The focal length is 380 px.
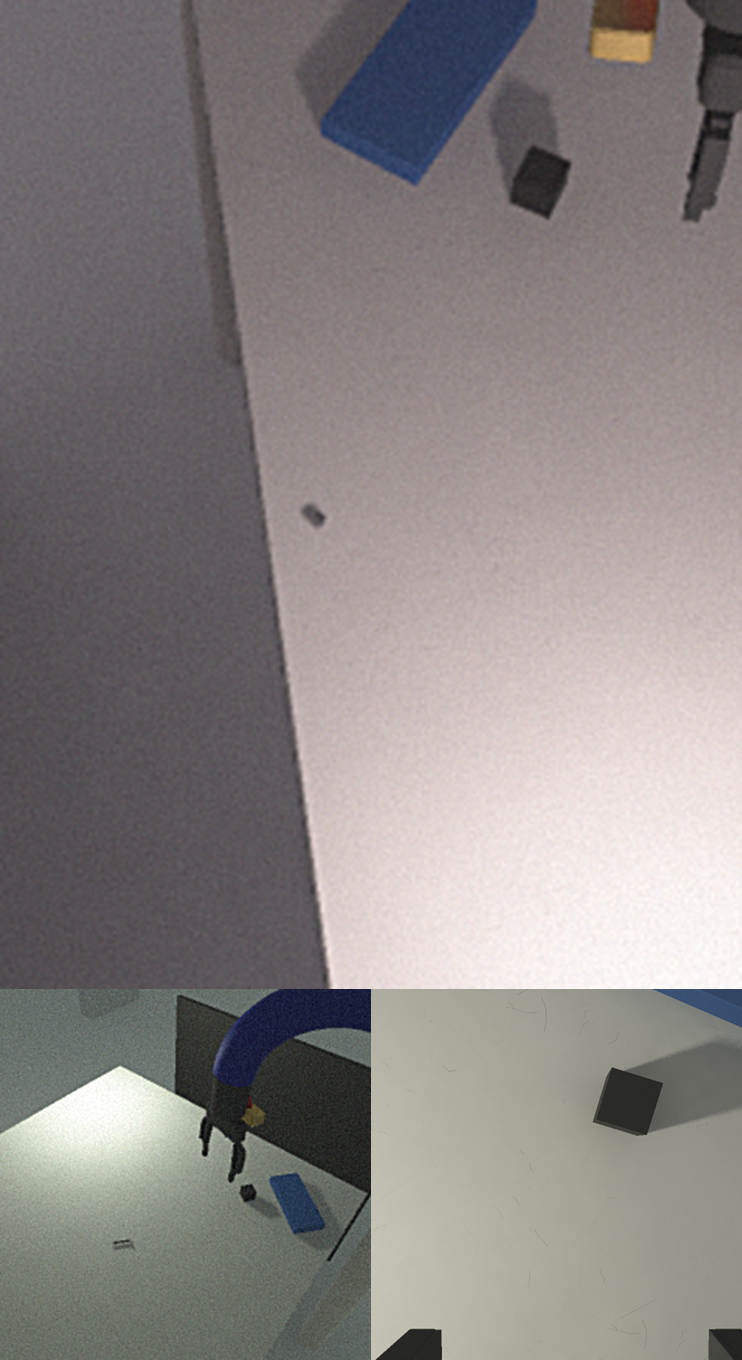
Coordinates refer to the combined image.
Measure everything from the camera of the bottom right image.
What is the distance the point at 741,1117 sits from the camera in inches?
8.80

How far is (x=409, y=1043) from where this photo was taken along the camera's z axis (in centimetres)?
22.5

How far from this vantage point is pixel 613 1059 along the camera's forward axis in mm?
223

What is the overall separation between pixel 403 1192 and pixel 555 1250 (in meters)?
0.099

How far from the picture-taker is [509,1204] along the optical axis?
9.14 inches

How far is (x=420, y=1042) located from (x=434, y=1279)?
14.4cm

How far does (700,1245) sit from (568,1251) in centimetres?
8.2

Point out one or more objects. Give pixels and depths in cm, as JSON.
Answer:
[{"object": "block", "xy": [628, 1102], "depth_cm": 19.7}]

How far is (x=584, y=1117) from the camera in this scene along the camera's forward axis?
22.6cm

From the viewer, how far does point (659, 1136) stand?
0.741 feet

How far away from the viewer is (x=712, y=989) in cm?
19.8

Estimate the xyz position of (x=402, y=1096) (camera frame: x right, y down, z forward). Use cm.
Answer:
(-9.2, -4.6, 22.8)

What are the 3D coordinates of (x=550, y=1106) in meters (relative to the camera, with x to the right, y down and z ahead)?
(-0.003, -0.041, 0.226)

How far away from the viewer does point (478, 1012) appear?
22.3cm

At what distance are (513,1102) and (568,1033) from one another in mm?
52
